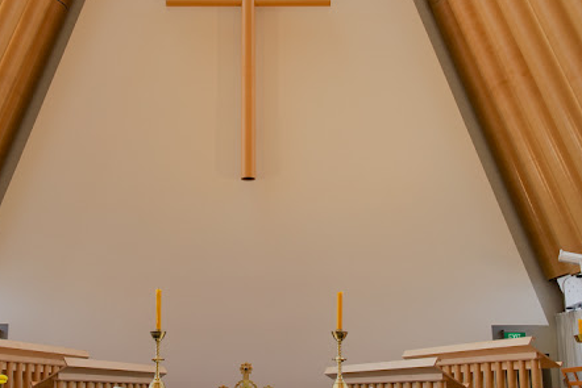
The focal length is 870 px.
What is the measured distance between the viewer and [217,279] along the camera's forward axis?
29.2 ft

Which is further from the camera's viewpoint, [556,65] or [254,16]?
[254,16]

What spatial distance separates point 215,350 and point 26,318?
1918 mm

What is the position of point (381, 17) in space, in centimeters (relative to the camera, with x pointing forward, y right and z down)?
(968, 100, -196)

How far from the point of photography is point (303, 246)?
907 centimetres

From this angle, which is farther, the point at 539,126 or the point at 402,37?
the point at 402,37

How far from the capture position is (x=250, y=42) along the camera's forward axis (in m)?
9.31

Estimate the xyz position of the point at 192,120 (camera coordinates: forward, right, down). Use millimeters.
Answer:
(9351, -1058, -795)

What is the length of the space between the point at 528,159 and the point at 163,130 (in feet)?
12.3

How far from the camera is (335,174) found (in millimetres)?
9248

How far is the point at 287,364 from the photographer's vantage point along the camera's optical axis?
8722 millimetres

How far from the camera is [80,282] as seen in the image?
8.80 meters

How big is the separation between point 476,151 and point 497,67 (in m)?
1.07

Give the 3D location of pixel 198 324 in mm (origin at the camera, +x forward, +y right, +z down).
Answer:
(8787, -935, 1312)

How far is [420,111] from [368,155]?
759 millimetres

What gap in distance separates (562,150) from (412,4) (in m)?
2.62

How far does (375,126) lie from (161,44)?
2520mm

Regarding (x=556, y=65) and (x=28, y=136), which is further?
(x=28, y=136)

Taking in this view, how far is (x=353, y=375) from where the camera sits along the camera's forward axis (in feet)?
20.8

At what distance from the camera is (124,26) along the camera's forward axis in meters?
9.53

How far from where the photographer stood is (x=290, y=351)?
8.77 m
